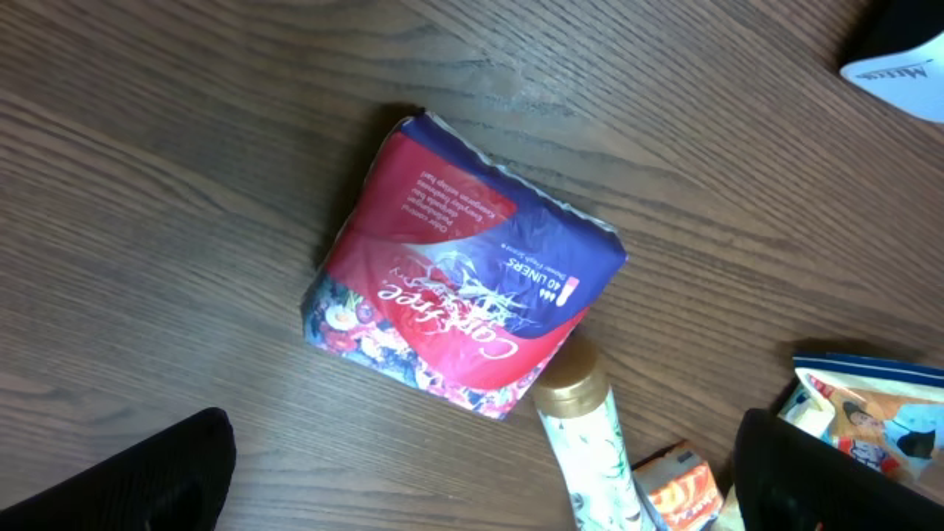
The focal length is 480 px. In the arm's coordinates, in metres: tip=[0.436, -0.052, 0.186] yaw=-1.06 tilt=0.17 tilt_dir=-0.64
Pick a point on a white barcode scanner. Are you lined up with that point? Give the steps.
White barcode scanner: pixel (893, 64)
Where the gripper would land: (427, 232)
Gap right in the picture ≈ 0.237 m
Gap up in the picture ≈ 0.073 m
Picture right, in the arm's axes = (cos(yaw), sin(yaw)) = (cos(-1.06), sin(-1.06)) = (0.489, -0.872)
Picture up, in the arm's axes = (-sin(yaw), cos(yaw)) = (0.872, 0.489)
Move = gap right · picture right + gap up · picture up = 0.237 · (0.489, -0.872) + 0.073 · (0.872, 0.489) = (0.180, -0.171) m
New position = tip + move = (0.436, -0.052) + (0.180, -0.171) = (0.616, -0.223) m
Distance to move = √(0.180² + (-0.171)²) = 0.248 m
Lined up (within 0.02 m)? 0.248 ≥ 0.02, so no
